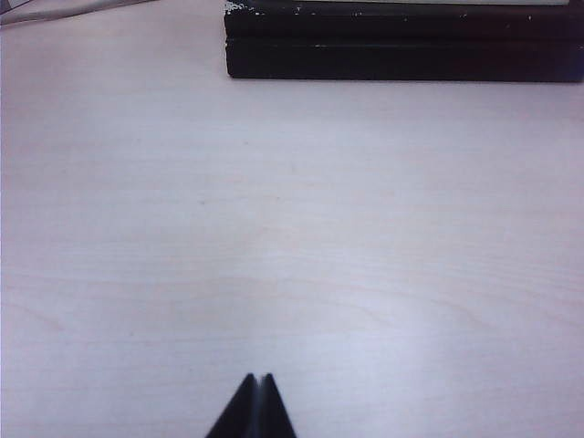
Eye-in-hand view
[request] Need depth of point (533, 295) from the camera. I need it in millimetres. Just the number.
[reply] 212
[request] Need depth of point (549, 213) from the camera. I need it in millimetres. Just the number.
[reply] 251
[request] Need depth of point (146, 250) from the camera. I need it in millimetres. Just the number.
[reply] 227
[request] Need depth of point (437, 400) from the camera. I need it in millimetres. Just the number.
[reply] 176
[request] Need depth of point (407, 170) from the camera. I need it in millimetres. Just the number.
[reply] 274
[request] Need depth of point (403, 27) from the camera. I need it in millimetres. Just the number.
[reply] 328
[request] What distance separates point (195, 207) from the camera? I need it in millimetres. Just the number.
[reply] 249
